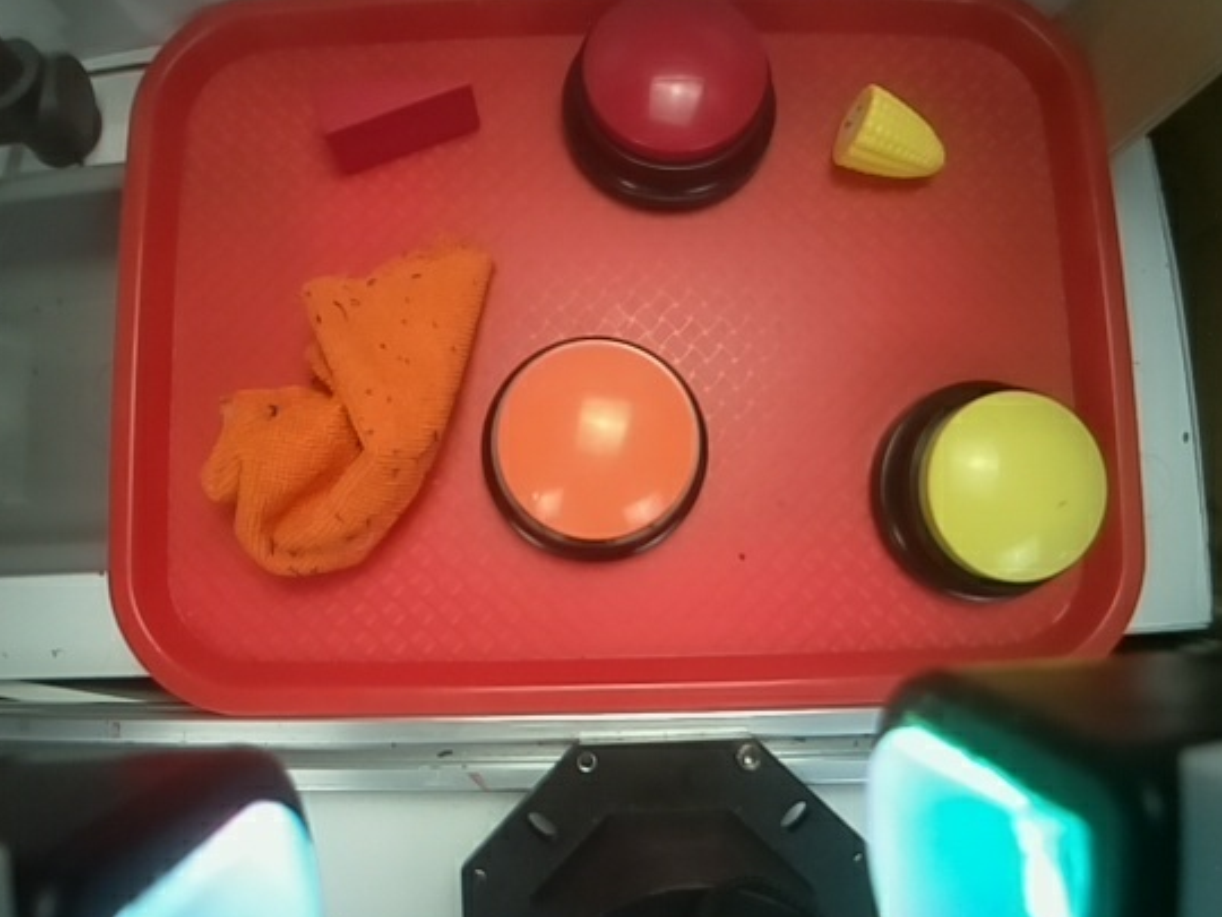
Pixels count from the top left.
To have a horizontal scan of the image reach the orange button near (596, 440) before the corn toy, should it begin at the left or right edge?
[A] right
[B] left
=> B
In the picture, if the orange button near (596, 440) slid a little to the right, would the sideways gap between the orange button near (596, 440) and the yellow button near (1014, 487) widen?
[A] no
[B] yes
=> A
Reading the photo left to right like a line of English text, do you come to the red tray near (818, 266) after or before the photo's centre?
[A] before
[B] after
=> B
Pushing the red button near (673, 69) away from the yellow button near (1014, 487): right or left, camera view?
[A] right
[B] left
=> B
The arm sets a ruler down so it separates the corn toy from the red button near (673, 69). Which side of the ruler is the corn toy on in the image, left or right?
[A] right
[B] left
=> A
